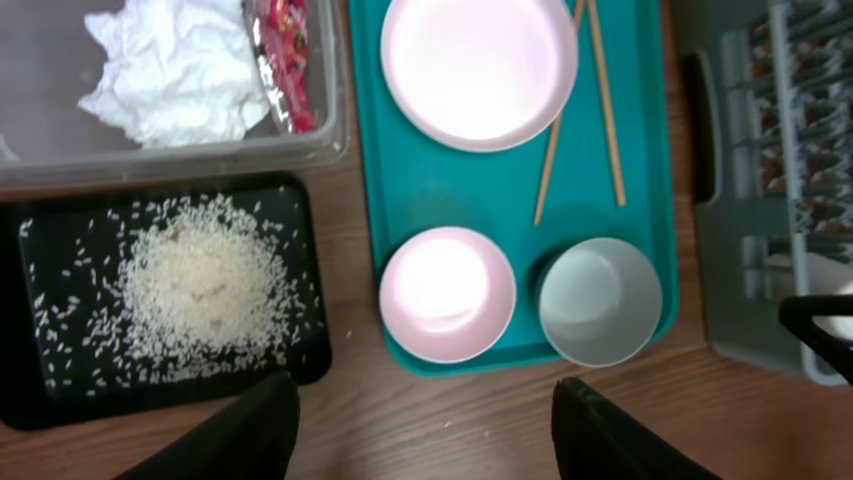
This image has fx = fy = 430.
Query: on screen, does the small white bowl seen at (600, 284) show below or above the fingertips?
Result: Above.
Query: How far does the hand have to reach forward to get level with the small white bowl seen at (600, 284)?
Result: 30.8 centimetres.
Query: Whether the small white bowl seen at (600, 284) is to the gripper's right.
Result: Yes.
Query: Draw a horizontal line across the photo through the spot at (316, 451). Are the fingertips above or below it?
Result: Above.
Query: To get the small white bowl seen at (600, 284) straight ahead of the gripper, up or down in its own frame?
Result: Down.
